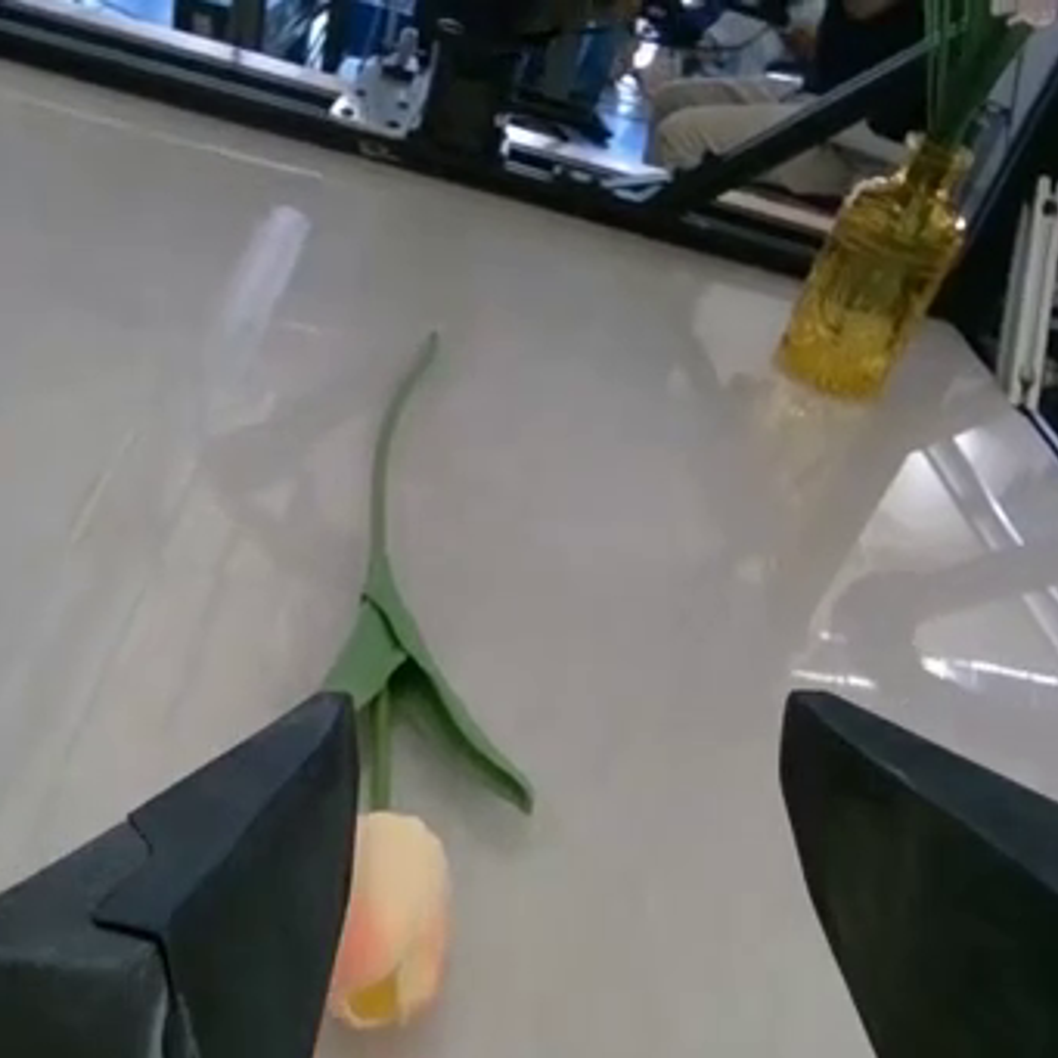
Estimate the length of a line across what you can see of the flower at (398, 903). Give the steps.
Real span ≈ 4.3 cm
Edges: (378, 1025), (413, 817)
Span in pixels = √((413 - 378)² + (1025 - 817)²) = 211 px
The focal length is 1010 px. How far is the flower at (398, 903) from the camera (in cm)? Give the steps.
Depth = focal length · real span / span in pixels = 1010 · 4.3 / 211 = 20.6 cm
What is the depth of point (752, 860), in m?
0.285
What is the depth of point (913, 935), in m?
0.080
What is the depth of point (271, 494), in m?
0.359
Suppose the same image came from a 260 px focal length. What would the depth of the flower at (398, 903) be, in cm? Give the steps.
Depth = focal length · real span / span in pixels = 260 · 4.3 / 211 = 5.3 cm
